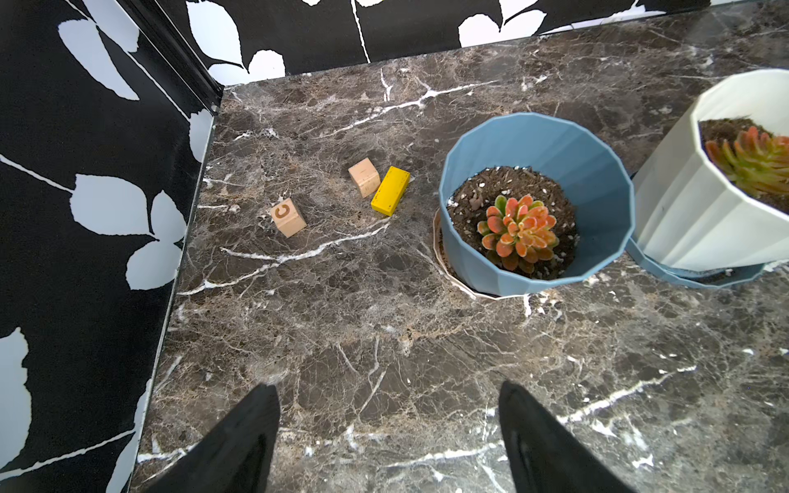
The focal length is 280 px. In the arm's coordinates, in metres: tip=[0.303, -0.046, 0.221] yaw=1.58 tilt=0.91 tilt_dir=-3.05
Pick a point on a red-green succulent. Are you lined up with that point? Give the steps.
Red-green succulent: pixel (516, 231)
Spot straight below the gripper: (410, 384)
Gap right in the image ≈ 0.094 m
Gap up in the image ≈ 0.107 m
Image right, in the arm's axes = (cos(yaw), sin(yaw)) = (cos(1.58), sin(1.58)) = (-0.009, 1.000)
Image up, in the arm's axes = (-sin(yaw), cos(yaw)) = (-1.000, -0.009)
Move = gap right × image right + gap up × image up = 0.094 × (-0.009, 1.000) + 0.107 × (-1.000, -0.009) = (-0.108, 0.093) m
Target = tip + move = (0.303, -0.046) + (-0.108, 0.093) = (0.195, 0.047) m
Distance to move = √((-0.108)² + 0.093²) = 0.143 m
Lined up (within 0.02 m)? 0.143 ≥ 0.02, so no
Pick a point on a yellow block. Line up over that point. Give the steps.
Yellow block: pixel (390, 192)
Spot straight below the gripper: (410, 384)
Gap right in the image ≈ -0.017 m
Gap up in the image ≈ 0.204 m
Image right, in the arm's axes = (cos(yaw), sin(yaw)) = (cos(1.58), sin(1.58)) = (-0.009, 1.000)
Image up, in the arm's axes = (-sin(yaw), cos(yaw)) = (-1.000, -0.009)
Move = gap right × image right + gap up × image up = -0.017 × (-0.009, 1.000) + 0.204 × (-1.000, -0.009) = (-0.204, -0.019) m
Target = tip + move = (0.303, -0.046) + (-0.204, -0.019) = (0.099, -0.065) m
Distance to move = √((-0.204)² + (-0.019)²) = 0.205 m
Lined up before the move (within 0.02 m)? 0.205 ≥ 0.02, so no
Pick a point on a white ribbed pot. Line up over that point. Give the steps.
White ribbed pot: pixel (702, 226)
Spot straight below the gripper: (410, 384)
Gap right in the image ≈ 0.240 m
Gap up in the image ≈ 0.107 m
Image right, in the arm's axes = (cos(yaw), sin(yaw)) = (cos(1.58), sin(1.58)) = (-0.009, 1.000)
Image up, in the arm's axes = (-sin(yaw), cos(yaw)) = (-1.000, -0.009)
Move = gap right × image right + gap up × image up = 0.240 × (-0.009, 1.000) + 0.107 × (-1.000, -0.009) = (-0.109, 0.239) m
Target = tip + move = (0.303, -0.046) + (-0.109, 0.239) = (0.194, 0.193) m
Distance to move = √((-0.109)² + 0.239²) = 0.263 m
Lined up before the move (within 0.02 m)? 0.263 ≥ 0.02, so no
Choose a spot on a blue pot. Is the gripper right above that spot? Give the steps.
Blue pot: pixel (543, 142)
Spot straight below the gripper: (410, 384)
Gap right in the image ≈ 0.129 m
Gap up in the image ≈ 0.182 m
Image right, in the arm's axes = (cos(yaw), sin(yaw)) = (cos(1.58), sin(1.58)) = (-0.009, 1.000)
Image up, in the arm's axes = (-sin(yaw), cos(yaw)) = (-1.000, -0.009)
Move = gap right × image right + gap up × image up = 0.129 × (-0.009, 1.000) + 0.182 × (-1.000, -0.009) = (-0.183, 0.127) m
Target = tip + move = (0.303, -0.046) + (-0.183, 0.127) = (0.120, 0.081) m
Distance to move = √((-0.183)² + 0.127²) = 0.223 m
Lined up (within 0.02 m)? 0.223 ≥ 0.02, so no
